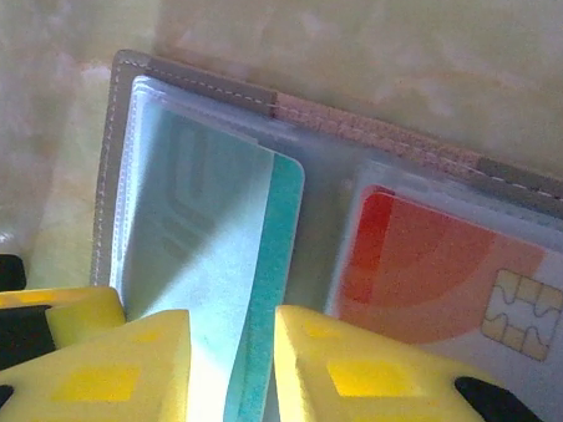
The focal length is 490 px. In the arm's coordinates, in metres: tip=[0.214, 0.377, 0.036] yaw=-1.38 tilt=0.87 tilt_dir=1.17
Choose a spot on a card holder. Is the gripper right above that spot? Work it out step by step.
Card holder: at (478, 259)
Spot straight below the gripper: (291, 307)
Error right in the picture: about 0.038 m
Error up in the picture: about 0.015 m
Picture right, in the arm's axes = (cos(yaw), sin(yaw)) = (cos(-1.38), sin(-1.38)) = (0.190, -0.982)
Picture up, in the arm's axes = (-sin(yaw), cos(yaw)) = (0.982, 0.190)
Move = error right * picture right + error up * picture up = 0.038 * (0.190, -0.982) + 0.015 * (0.982, 0.190) = (0.022, -0.034) m
Target = tip + move = (0.214, 0.377) + (0.022, -0.034) = (0.236, 0.343) m
Distance to move = sqrt(0.022^2 + (-0.034)^2) = 0.040 m
Lined up (within 0.02 m)? 0.040 >= 0.02, so no
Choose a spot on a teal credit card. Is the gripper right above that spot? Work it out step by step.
Teal credit card: at (208, 208)
Spot straight below the gripper: (291, 307)
Error right in the picture: about -0.020 m
Error up in the picture: about 0.021 m
Picture right, in the arm's axes = (cos(yaw), sin(yaw)) = (cos(-1.38), sin(-1.38)) = (0.190, -0.982)
Picture up, in the arm's axes = (-sin(yaw), cos(yaw)) = (0.982, 0.190)
Move = error right * picture right + error up * picture up = -0.020 * (0.190, -0.982) + 0.021 * (0.982, 0.190) = (0.017, 0.024) m
Target = tip + move = (0.214, 0.377) + (0.017, 0.024) = (0.231, 0.401) m
Distance to move = sqrt(0.017^2 + 0.024^2) = 0.029 m
Lined up (within 0.02 m)? 0.029 >= 0.02, so no
